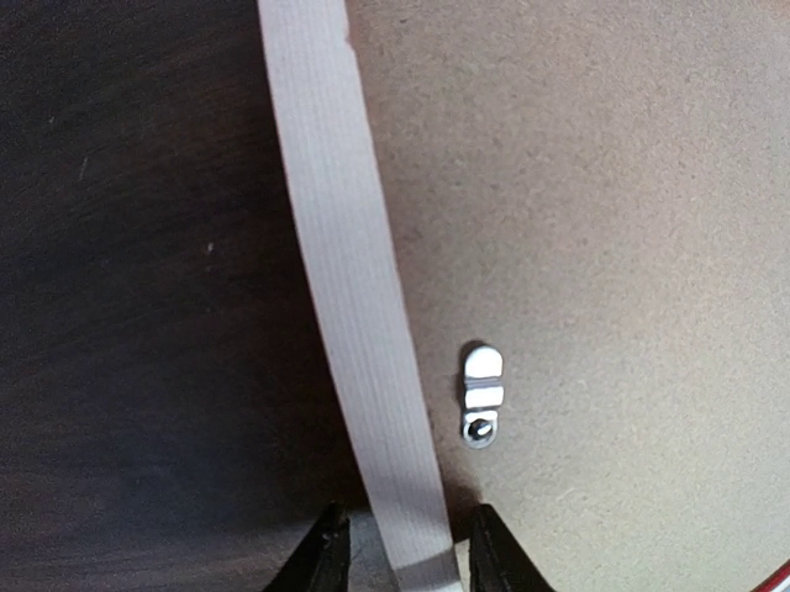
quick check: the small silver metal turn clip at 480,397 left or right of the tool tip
right
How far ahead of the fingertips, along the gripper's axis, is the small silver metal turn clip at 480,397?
approx. 0.4 in
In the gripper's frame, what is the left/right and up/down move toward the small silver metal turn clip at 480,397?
0.7 in right / 1.3 in up
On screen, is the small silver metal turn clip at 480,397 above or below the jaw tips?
above
